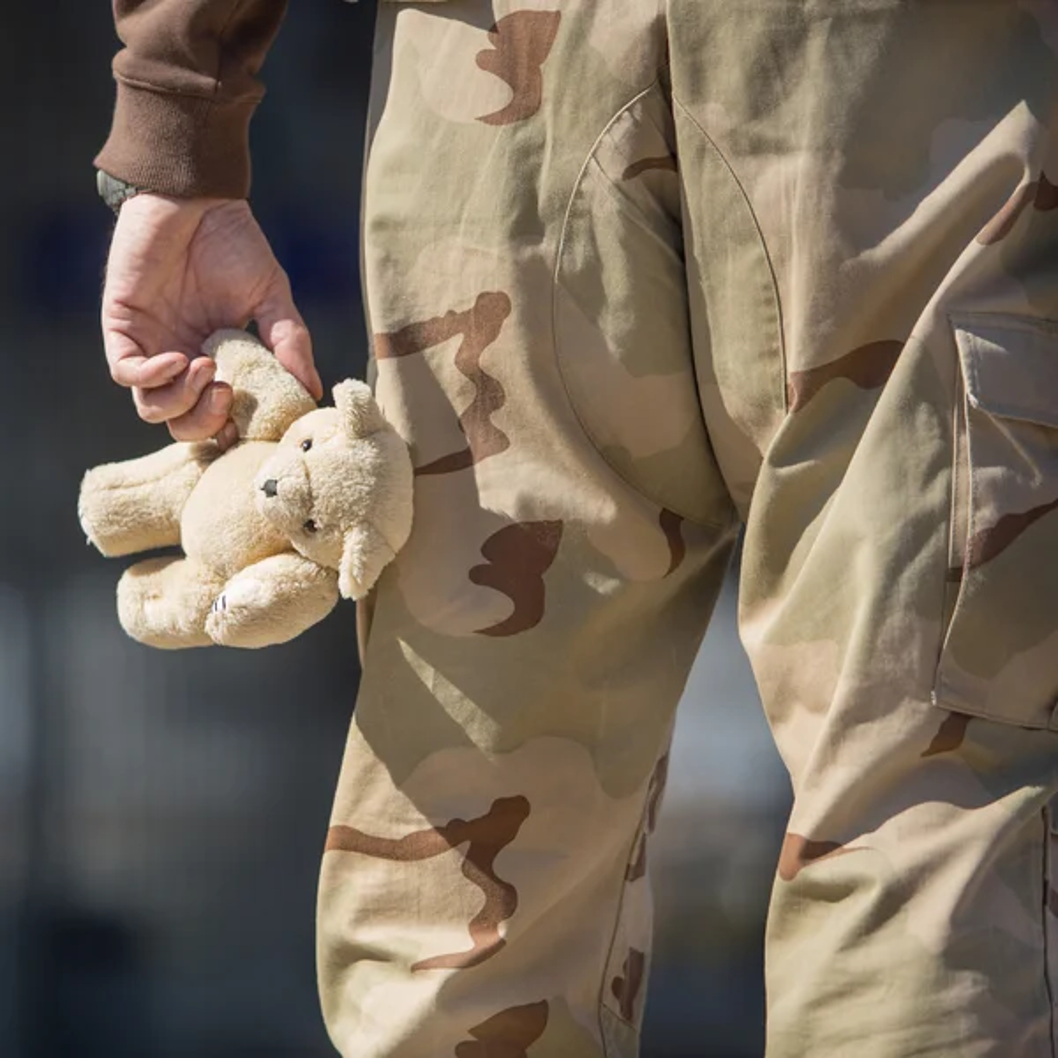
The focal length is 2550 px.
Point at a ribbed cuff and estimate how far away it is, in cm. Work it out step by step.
Location: (178, 143)
Endpoints: (111, 131), (249, 156)
Apparent size = √((249 - 111)² + (156 - 131)²) = 140 px
Real size ≈ 8.2 cm
Depth = focal length × real size / apparent size = 2550 × 8.2 / 140 = 149.4 cm
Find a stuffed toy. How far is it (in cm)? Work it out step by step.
Location: (256, 512)
Endpoints: (119, 596), (390, 427)
Apparent size = √((390 - 119)² + (596 - 427)²) = 319 px
Real size ≈ 18.5 cm
Depth = focal length × real size / apparent size = 2550 × 18.5 / 319 = 147.9 cm
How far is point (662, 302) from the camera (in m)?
1.393
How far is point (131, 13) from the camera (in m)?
1.515
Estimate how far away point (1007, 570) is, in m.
1.292
